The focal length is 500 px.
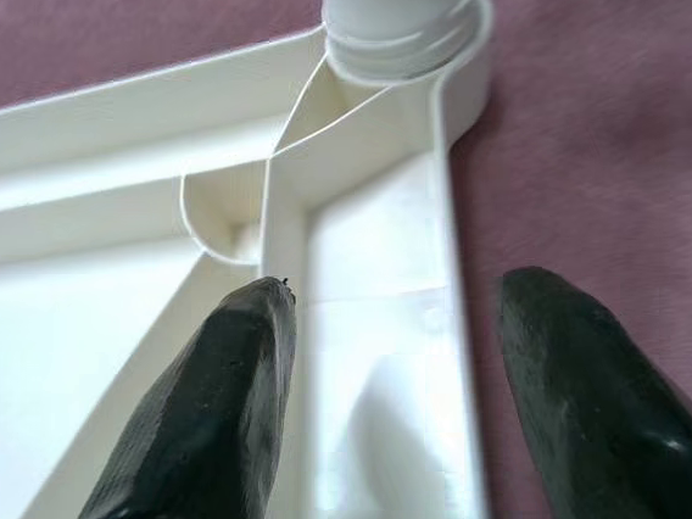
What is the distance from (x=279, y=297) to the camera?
0.089 m

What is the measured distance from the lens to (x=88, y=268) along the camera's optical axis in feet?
0.678

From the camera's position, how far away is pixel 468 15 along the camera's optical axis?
148 mm

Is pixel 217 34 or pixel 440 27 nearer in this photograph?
pixel 440 27

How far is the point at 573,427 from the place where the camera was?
66mm

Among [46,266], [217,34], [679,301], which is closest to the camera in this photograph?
[679,301]

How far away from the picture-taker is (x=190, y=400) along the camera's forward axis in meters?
0.061

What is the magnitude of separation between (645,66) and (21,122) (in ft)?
0.860

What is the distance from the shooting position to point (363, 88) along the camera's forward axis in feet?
0.538

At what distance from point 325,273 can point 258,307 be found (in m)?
0.084

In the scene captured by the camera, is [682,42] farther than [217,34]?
No

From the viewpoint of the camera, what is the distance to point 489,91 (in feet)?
0.626

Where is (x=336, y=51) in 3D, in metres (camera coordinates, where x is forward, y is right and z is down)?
(0.160, -0.003, -0.068)

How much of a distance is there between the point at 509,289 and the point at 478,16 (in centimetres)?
10.0

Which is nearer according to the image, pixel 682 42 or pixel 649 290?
pixel 649 290

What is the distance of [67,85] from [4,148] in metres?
0.075

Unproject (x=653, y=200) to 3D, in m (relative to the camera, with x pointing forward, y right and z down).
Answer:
(0.150, 0.095, -0.018)

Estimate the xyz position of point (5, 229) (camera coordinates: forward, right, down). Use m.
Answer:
(0.209, -0.145, -0.013)

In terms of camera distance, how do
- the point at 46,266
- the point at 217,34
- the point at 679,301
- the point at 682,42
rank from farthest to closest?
the point at 217,34 > the point at 46,266 > the point at 682,42 > the point at 679,301

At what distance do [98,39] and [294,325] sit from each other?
293mm

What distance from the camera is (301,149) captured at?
6.38 inches

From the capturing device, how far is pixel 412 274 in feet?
0.499

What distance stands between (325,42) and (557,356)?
142mm
